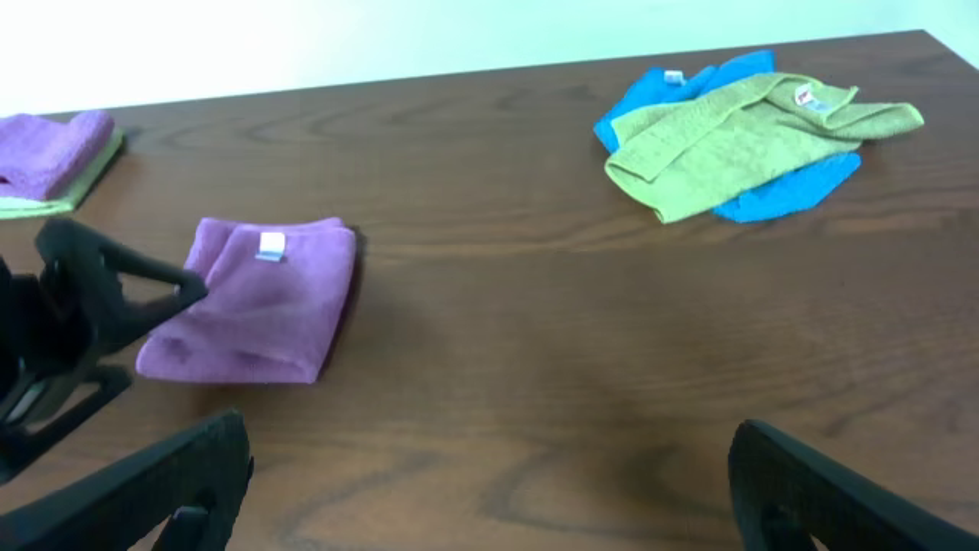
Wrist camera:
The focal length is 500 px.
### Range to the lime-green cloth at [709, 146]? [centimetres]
approximately 48.4 centimetres

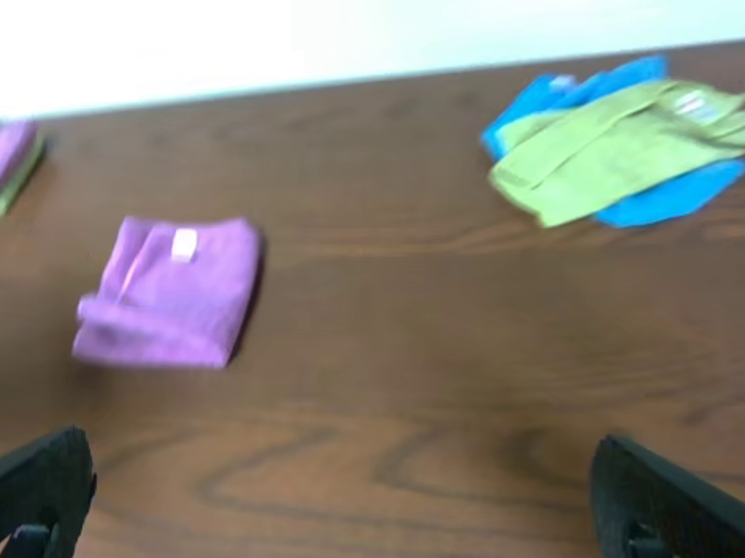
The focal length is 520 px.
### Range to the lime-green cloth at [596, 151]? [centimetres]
approximately 52.5 centimetres

